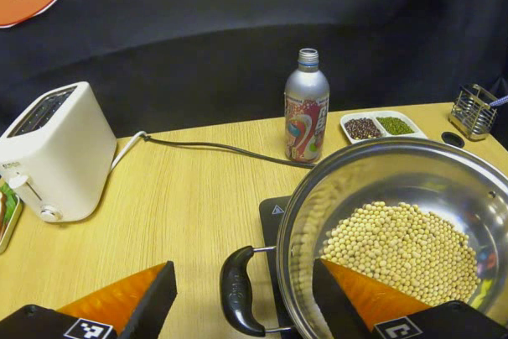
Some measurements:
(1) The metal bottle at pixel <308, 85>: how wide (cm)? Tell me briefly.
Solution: roughly 5.7 centimetres
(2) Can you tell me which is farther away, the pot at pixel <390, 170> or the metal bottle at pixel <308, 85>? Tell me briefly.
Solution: The metal bottle is more distant.
